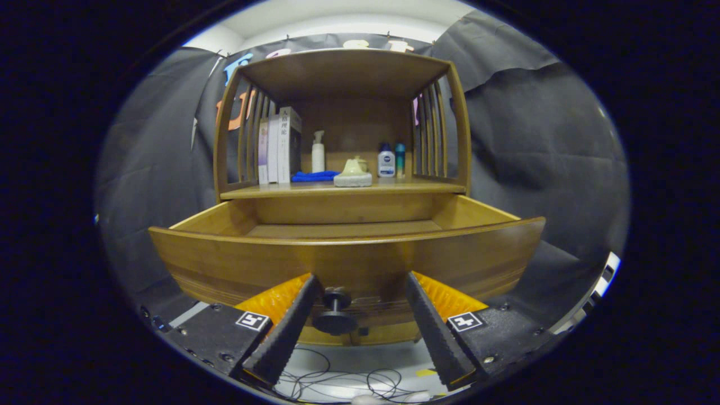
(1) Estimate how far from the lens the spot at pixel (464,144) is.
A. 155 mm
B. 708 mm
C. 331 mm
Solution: C
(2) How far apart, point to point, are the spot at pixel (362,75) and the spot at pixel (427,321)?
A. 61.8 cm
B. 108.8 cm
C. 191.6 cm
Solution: A
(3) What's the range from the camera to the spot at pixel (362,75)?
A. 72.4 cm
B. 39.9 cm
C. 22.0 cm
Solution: B
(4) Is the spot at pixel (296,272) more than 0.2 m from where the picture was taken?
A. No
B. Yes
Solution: A
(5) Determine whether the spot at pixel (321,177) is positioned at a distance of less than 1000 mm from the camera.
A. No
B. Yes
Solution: B
